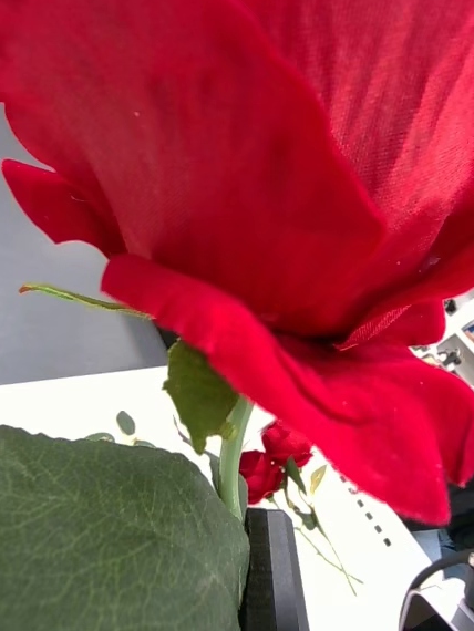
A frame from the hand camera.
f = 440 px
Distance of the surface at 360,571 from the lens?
75.7 centimetres.

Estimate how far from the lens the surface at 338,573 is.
72.0 centimetres.

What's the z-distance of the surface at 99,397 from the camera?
62.7 centimetres.

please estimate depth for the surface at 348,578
72.3 centimetres.

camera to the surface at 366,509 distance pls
78.6 centimetres.

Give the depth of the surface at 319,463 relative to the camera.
82.2 centimetres.

